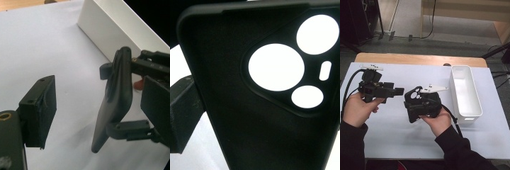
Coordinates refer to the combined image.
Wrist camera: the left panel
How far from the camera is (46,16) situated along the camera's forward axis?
0.403 m

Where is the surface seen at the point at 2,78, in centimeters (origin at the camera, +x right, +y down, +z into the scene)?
(-15.4, -1.3, 28.5)

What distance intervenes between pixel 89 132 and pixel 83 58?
17.9cm

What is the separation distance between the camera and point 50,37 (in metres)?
0.376

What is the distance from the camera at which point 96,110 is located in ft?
1.072

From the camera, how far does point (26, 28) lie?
0.362m

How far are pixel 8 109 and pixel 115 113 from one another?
19.5 centimetres

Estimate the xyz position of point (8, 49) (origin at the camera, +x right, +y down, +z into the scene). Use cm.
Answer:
(-15.9, -7.3, 31.8)

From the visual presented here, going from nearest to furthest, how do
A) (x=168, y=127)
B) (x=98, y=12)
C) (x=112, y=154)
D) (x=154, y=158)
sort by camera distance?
(x=168, y=127), (x=112, y=154), (x=154, y=158), (x=98, y=12)

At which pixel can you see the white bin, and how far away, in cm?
(110, 32), 35.7 cm

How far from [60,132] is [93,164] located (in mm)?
81

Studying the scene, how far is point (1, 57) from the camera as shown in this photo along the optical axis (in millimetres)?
305

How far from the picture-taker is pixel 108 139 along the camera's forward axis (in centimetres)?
30.5

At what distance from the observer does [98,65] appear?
389 millimetres

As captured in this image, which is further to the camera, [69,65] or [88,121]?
[69,65]

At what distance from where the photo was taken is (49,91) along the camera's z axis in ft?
0.299

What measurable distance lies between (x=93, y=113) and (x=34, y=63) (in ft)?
0.532

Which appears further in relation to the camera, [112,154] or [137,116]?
[137,116]

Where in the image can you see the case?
[115, 103]
